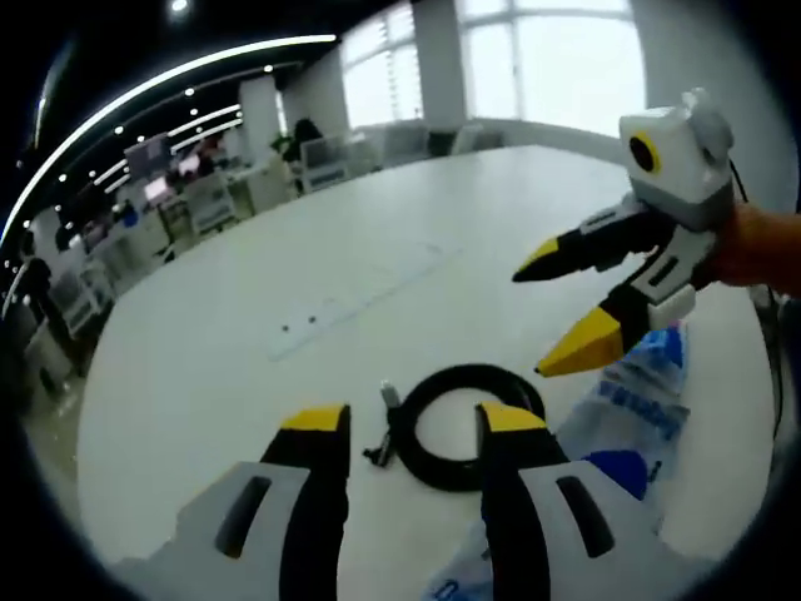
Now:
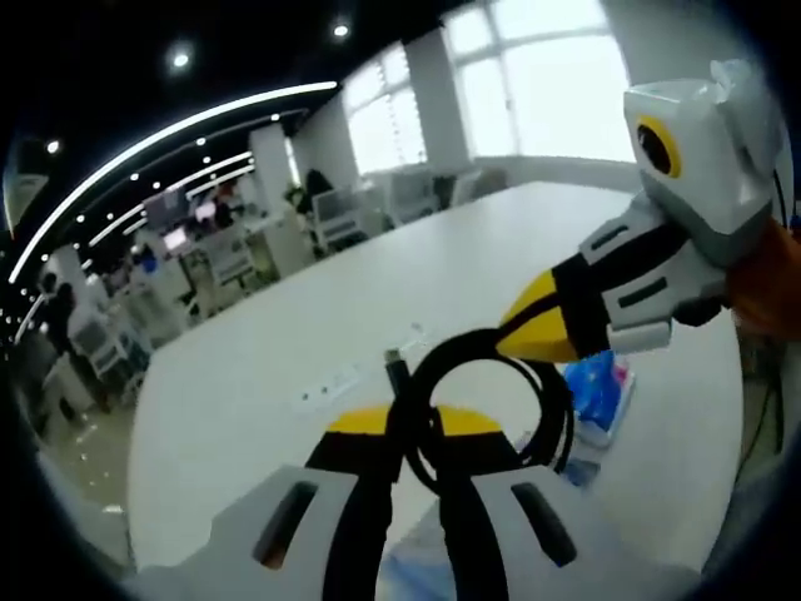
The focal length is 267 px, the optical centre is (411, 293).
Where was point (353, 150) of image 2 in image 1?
[346, 104]
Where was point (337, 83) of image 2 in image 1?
[336, 36]
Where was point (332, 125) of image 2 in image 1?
[326, 79]
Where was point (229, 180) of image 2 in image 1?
[215, 134]
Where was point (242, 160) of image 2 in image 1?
[229, 113]
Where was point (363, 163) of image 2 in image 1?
[355, 117]
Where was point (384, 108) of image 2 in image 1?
[383, 64]
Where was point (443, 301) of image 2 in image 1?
[461, 227]
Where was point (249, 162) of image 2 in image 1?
[237, 115]
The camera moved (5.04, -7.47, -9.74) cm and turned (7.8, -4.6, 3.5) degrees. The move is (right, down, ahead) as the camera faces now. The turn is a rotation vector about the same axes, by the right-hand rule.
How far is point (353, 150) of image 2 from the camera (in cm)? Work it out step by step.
Same point in image 1: (346, 104)
Lens distortion: too large to triangulate
Depth by eye ≈ 398.7 cm
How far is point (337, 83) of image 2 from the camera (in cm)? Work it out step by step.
Same point in image 1: (336, 36)
Lens distortion: too large to triangulate
Depth by eye ≈ 329.9 cm
